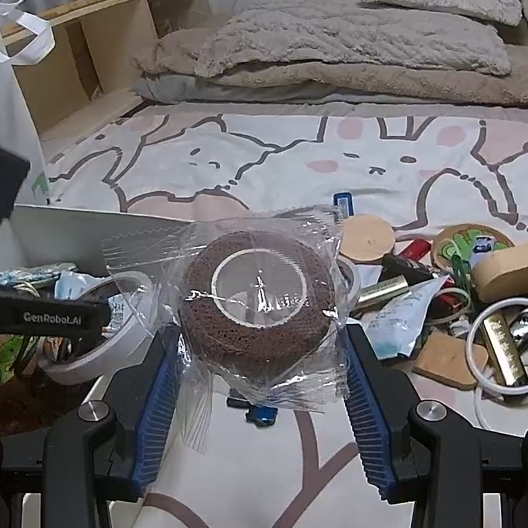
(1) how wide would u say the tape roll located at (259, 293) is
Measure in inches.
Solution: ~1.8 inches
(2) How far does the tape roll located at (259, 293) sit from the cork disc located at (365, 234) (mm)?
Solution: ~322 millimetres
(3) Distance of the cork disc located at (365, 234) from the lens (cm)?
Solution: ~42.4 centimetres
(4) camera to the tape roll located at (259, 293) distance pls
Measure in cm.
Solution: ~12.1 centimetres
